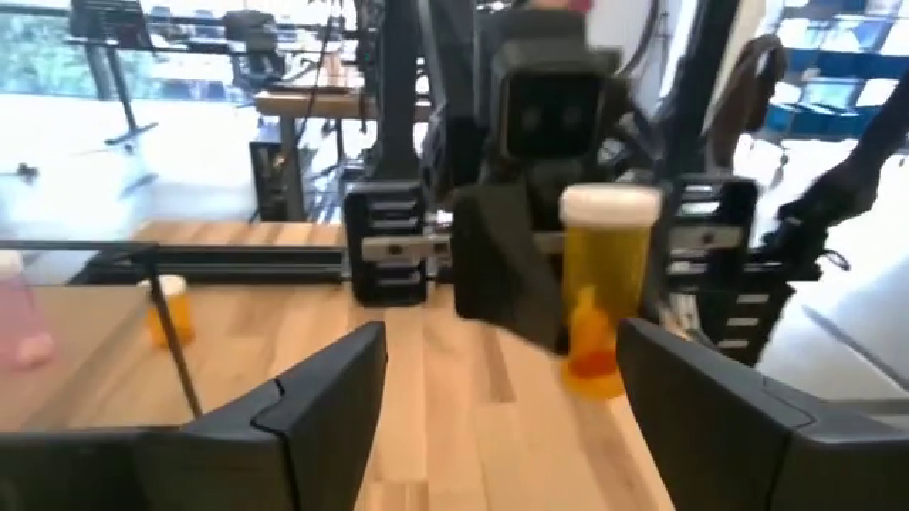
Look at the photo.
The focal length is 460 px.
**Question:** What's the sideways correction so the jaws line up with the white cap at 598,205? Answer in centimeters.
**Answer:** 2.7 cm right, more or less.

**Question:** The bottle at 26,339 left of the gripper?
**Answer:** Yes.

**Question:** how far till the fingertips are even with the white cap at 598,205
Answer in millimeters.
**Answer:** Roughly 23 mm ahead of the tips.

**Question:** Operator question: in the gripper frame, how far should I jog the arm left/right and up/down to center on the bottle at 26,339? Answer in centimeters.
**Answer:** The gripper should go 24.6 cm left and 7.0 cm down.

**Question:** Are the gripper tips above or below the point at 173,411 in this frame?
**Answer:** In the frame, the gripper tips are above the point at 173,411.

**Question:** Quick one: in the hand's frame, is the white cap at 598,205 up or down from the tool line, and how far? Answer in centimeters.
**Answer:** You'd move 2.8 cm up.

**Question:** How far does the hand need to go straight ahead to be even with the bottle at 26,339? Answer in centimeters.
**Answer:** Something like 12.0 cm.

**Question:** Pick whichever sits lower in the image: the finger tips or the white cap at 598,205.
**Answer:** In the image, the finger tips appear lower than the white cap at 598,205.

